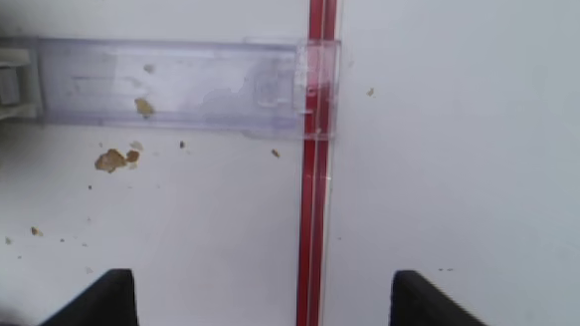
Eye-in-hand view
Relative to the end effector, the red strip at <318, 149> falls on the right.
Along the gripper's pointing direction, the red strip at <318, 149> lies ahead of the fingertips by 8.7 centimetres.
